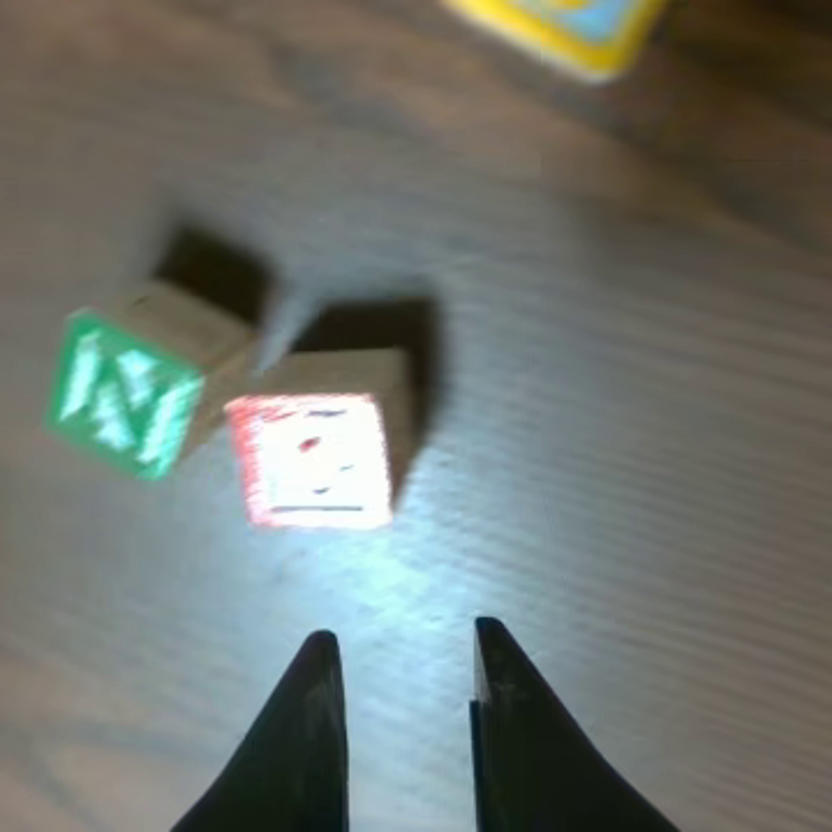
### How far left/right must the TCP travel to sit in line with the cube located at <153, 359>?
4.7 cm left.

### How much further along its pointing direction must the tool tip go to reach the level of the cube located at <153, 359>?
~7.0 cm.

